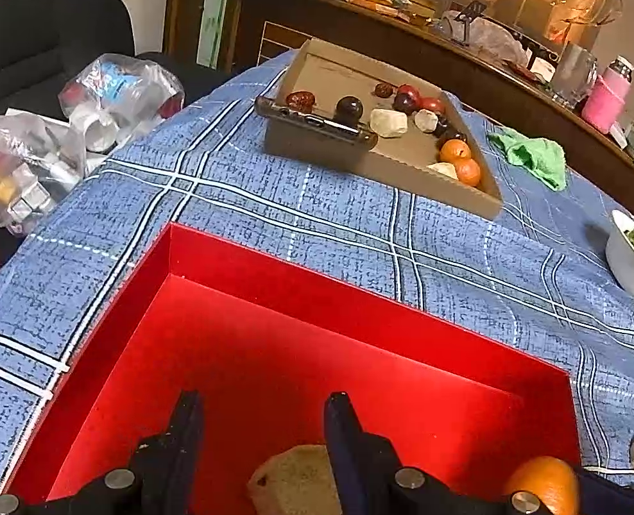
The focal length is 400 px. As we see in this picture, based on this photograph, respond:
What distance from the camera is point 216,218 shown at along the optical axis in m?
0.231

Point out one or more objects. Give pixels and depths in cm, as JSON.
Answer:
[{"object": "red tray", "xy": [330, 285], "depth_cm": 18.0}, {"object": "tan fruit", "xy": [295, 487], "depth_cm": 11.5}]

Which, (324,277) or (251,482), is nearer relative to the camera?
(251,482)

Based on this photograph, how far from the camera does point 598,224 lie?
47.4cm

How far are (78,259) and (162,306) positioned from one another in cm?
5.4

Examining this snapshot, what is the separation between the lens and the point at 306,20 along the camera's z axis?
853mm

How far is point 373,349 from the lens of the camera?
0.646 feet

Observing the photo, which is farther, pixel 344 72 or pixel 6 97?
pixel 6 97

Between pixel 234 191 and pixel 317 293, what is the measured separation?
107 mm

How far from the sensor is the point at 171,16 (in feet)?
3.434

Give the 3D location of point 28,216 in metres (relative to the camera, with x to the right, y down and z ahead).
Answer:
(-0.473, -0.082, 0.526)

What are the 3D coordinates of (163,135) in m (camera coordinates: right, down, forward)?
(-0.110, -0.092, 0.265)

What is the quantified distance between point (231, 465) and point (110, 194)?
0.573ft

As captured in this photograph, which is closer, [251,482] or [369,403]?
[251,482]

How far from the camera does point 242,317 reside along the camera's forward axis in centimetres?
18.6

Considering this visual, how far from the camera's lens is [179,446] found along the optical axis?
3.24 inches

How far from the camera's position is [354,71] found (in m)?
0.514

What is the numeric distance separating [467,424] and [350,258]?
4.77 inches
